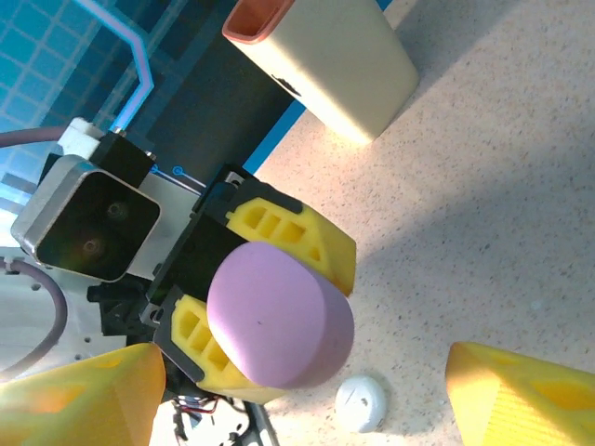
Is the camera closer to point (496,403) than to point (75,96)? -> Yes.
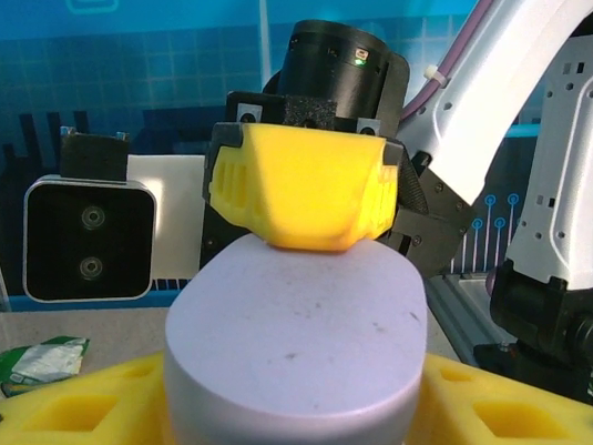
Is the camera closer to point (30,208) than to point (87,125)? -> Yes.
